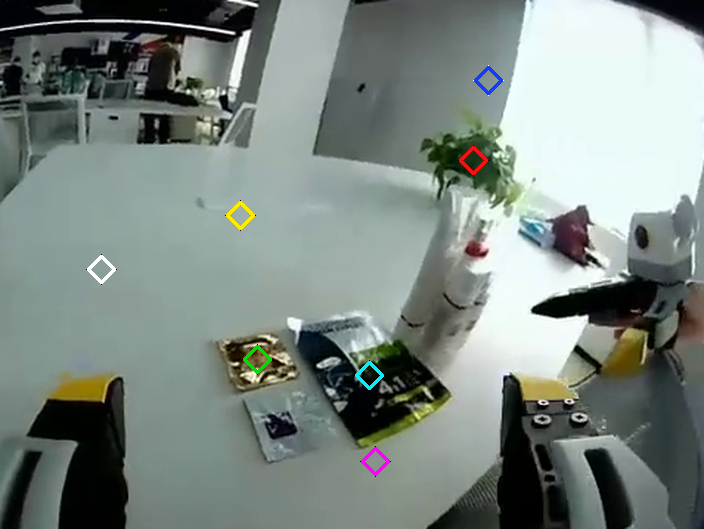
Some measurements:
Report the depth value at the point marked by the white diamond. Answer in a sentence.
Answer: In this image, the depth of the point marked by the white diamond is roughly 29.8 centimetres.
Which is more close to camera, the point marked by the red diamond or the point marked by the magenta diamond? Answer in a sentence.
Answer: Between the point marked by the red diamond and the point marked by the magenta diamond, the one more in the foreground is the point marked by the magenta diamond.
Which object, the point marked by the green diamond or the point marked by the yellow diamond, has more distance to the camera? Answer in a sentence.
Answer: In this photo, of the point marked by the green diamond and the point marked by the yellow diamond, the more distant one is the point marked by the yellow diamond.
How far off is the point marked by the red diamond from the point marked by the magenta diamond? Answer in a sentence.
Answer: The point marked by the magenta diamond and the point marked by the red diamond are 99.5 centimetres apart.
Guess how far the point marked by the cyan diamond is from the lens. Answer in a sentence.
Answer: From the viewpoint of this photo, the point marked by the cyan diamond is 29.6 centimetres away.
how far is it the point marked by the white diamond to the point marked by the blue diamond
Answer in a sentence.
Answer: The Euclidean distance from the point marked by the white diamond to the point marked by the blue diamond measures 291.1 centimetres.
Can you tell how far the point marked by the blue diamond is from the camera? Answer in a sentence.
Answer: Measured from the camera, the point marked by the blue diamond is 220.2 centimetres away.
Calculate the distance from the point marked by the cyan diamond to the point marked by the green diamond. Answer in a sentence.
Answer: Measured point to point, the point marked by the cyan diamond and the point marked by the green diamond are 11.0 centimetres apart.
